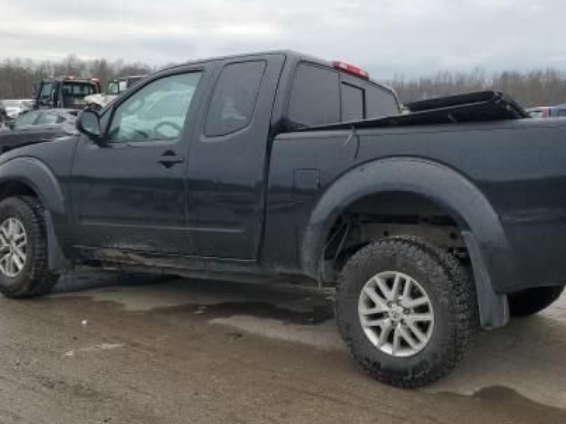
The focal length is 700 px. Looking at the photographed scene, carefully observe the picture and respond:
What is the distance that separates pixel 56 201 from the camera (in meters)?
5.93

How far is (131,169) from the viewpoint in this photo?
5441 millimetres

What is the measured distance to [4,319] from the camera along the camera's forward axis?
5.57 metres

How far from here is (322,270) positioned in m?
4.51

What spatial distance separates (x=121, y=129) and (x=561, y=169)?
11.5 feet

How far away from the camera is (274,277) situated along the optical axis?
4.83 metres

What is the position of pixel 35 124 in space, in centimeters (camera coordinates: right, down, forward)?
(-746, -265, 2222)

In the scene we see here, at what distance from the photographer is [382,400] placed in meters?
3.85

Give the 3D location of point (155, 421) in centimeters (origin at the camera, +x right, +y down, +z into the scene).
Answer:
(-65, 107, 363)

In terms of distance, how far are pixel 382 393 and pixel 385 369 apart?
0.14 metres

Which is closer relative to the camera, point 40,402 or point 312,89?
point 40,402

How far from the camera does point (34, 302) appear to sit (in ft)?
20.0

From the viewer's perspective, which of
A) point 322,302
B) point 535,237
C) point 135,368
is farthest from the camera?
point 322,302

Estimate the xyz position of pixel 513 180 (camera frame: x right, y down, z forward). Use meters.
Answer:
(1.22, -0.17, 3.65)

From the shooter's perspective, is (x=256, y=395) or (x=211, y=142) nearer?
(x=256, y=395)

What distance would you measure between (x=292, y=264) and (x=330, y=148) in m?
0.82

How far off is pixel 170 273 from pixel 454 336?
2469 millimetres

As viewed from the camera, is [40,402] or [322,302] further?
[322,302]

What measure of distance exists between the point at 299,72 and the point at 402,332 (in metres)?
2.01

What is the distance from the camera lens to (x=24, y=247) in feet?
20.1

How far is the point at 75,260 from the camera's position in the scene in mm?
6007

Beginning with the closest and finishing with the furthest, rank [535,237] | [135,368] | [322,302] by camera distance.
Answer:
1. [535,237]
2. [135,368]
3. [322,302]

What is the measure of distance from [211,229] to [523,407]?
240 cm
